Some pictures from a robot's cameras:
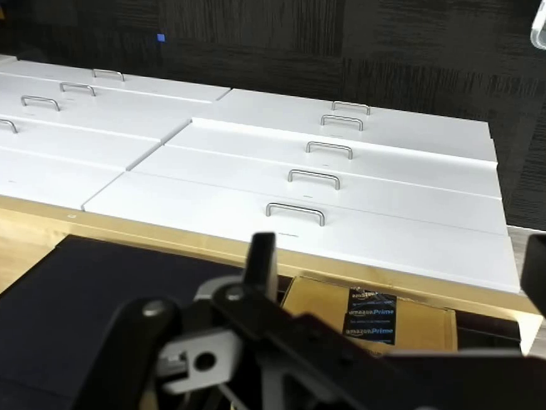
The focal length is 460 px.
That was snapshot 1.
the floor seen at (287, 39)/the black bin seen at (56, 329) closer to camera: The black bin
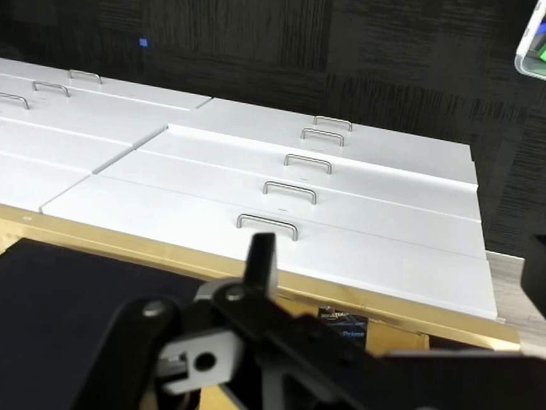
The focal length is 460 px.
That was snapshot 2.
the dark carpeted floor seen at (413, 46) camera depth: 129.5 centimeters
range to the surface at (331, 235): 82.0 centimeters
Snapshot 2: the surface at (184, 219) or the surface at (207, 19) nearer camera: The surface at (184, 219)
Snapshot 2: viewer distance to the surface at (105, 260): 71.5 centimeters
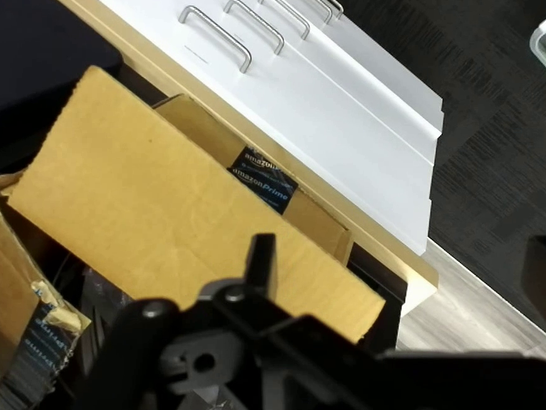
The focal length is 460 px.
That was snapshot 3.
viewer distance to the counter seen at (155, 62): 53.6 centimeters
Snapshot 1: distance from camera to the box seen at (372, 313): 62.9 centimeters
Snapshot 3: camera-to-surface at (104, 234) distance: 29.6 centimeters
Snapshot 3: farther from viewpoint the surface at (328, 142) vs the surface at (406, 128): The surface at (406, 128)
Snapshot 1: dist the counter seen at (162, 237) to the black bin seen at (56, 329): 22.5 centimeters
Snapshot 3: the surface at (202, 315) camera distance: 11.6 centimeters
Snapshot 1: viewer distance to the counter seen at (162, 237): 81.0 centimeters
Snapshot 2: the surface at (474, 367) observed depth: 9.0 centimeters
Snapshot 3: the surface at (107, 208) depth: 29.0 centimeters
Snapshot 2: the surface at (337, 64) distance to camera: 138.9 centimeters
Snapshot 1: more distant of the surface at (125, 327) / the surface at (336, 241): The surface at (336, 241)
